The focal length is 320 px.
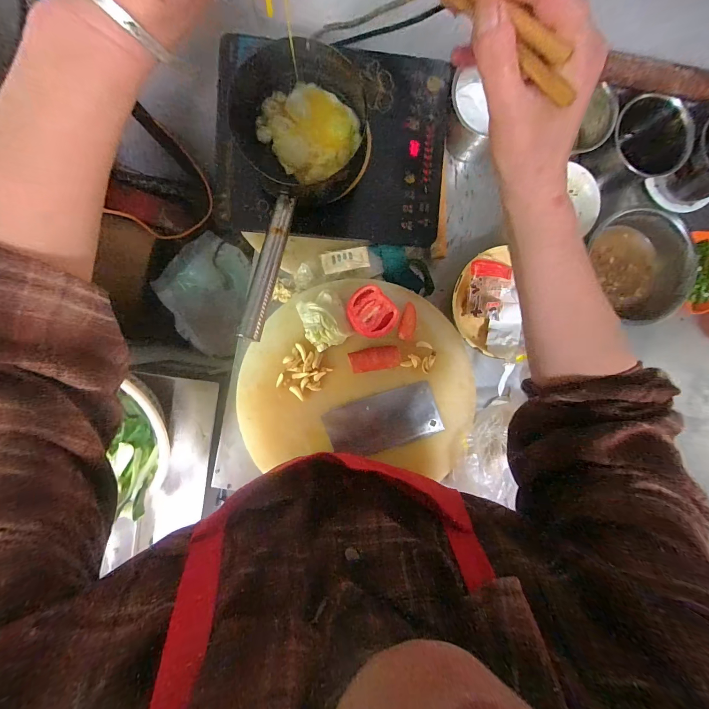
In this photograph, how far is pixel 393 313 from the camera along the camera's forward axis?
1.590 feet

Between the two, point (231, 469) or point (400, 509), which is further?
point (231, 469)

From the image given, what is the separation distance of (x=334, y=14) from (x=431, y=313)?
19.91 inches

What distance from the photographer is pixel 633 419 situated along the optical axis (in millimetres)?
230

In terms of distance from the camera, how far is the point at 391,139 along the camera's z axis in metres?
0.511

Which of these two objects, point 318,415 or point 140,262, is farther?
point 140,262

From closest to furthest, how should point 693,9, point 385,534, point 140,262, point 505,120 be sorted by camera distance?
1. point 505,120
2. point 385,534
3. point 693,9
4. point 140,262

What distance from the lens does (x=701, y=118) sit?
517 mm

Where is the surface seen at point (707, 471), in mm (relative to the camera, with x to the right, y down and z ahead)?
(809, 268, 722)

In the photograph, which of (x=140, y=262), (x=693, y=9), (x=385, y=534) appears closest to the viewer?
(x=385, y=534)

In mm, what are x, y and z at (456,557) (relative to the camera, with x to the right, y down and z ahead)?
(71, 142, 221)

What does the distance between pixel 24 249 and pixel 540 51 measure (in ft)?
0.985

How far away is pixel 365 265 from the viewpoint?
1.822ft

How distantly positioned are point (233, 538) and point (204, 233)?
3.225ft

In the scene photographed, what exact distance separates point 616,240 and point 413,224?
0.395 metres

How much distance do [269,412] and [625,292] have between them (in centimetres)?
69.4

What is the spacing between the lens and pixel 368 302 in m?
0.484

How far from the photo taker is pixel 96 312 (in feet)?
0.666

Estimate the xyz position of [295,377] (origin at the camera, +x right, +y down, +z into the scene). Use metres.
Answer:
(-0.098, 0.039, 0.526)

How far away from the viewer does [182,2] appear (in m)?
0.181

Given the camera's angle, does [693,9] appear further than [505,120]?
Yes

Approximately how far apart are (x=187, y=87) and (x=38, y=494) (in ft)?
3.457

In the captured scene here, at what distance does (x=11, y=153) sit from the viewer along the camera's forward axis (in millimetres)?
170
